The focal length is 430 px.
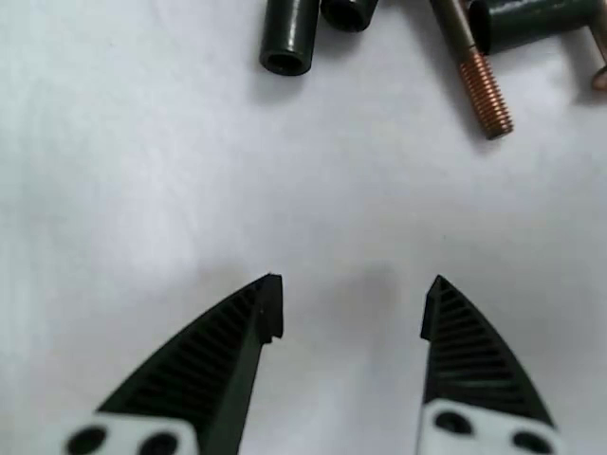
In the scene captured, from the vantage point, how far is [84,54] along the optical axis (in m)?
0.155

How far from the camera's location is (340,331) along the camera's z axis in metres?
0.138

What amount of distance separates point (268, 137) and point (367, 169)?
3.5cm

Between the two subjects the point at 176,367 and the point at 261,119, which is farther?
the point at 261,119

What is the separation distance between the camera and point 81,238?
0.487ft

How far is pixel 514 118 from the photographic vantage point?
0.461 feet

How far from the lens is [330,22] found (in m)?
0.145

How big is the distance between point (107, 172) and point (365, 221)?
9.0 cm

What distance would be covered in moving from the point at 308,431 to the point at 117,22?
0.509 feet

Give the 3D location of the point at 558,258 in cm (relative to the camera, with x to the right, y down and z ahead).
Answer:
(8.2, 1.1, 13.5)

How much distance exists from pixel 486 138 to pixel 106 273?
0.134 m

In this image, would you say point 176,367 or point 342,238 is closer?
point 176,367

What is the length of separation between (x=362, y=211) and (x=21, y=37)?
0.140 meters

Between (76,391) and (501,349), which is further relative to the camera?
(76,391)

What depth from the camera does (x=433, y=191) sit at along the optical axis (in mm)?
140

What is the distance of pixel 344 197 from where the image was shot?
142mm

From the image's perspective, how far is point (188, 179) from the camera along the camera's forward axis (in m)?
0.147

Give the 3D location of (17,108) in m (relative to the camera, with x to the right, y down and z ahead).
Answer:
(-0.100, -0.041, 0.155)

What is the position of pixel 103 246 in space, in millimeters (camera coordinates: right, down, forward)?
(-66, 8, 147)

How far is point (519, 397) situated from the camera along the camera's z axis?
82 millimetres

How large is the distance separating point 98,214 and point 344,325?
92 millimetres
